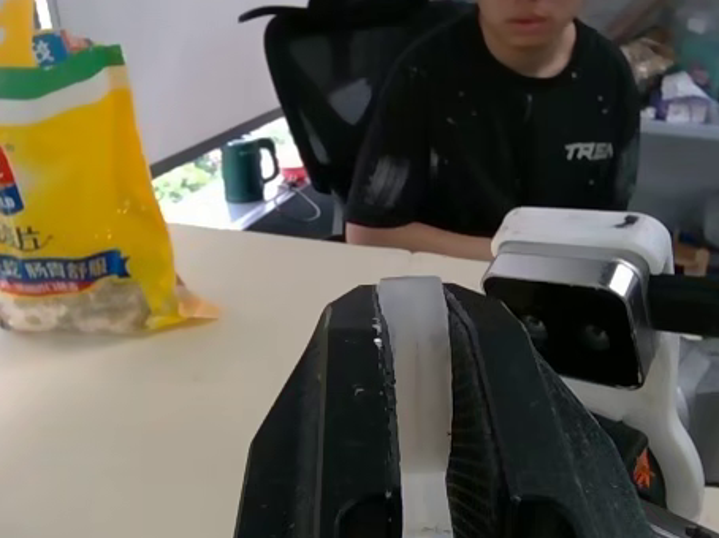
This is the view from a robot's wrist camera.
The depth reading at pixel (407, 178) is 91.3 centimeters.
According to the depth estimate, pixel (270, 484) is 6.3 centimeters from the camera.
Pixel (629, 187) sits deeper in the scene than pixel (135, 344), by 41.1 centimeters.
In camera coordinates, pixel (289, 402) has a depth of 7.3 centimeters.
